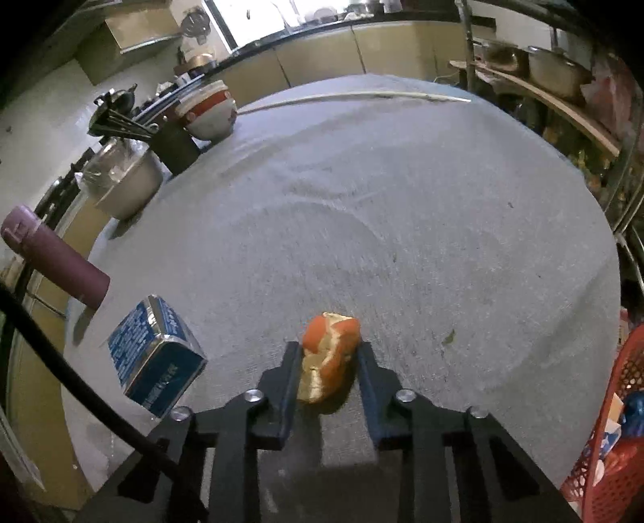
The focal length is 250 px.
please estimate depth for pixel 246,345
Answer in inches. Round it. Write numbers in words.
Answer: Six inches
What's the z-distance of pixel 337,227 from the camera, in inches? Round it. Write numbers in words.
Answer: Seven inches
Need depth of pixel 143,204 from the camera. Answer in inches. Round it. Write numbers in words.
Answer: Fifteen inches
